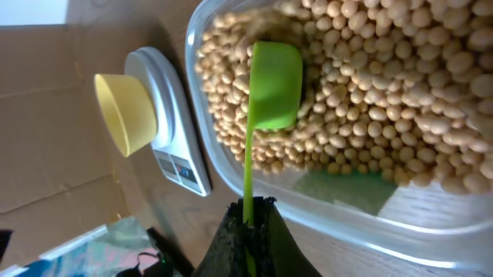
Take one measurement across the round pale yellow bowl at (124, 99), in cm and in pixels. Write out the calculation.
True span ~ 9.9 cm
Opposite edges: (116, 75), (140, 148)
Span in the image = sqrt((140 - 116)**2 + (148 - 75)**2) = 77 px
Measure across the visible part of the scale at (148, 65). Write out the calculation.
True span ~ 21.9 cm
Opposite edges: (141, 47), (193, 191)
Span in the image = sqrt((193 - 141)**2 + (191 - 47)**2) = 153 px
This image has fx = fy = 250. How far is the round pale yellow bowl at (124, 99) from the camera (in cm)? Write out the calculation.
Depth = focal length * true span / span in the image = 250 * 9.9 / 77 = 32.1 cm
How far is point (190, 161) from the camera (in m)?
0.339
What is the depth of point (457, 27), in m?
0.076
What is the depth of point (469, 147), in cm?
8.3
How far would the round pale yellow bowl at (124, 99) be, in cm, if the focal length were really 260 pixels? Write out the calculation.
Depth = focal length * true span / span in the image = 260 * 9.9 / 77 = 33.4 cm
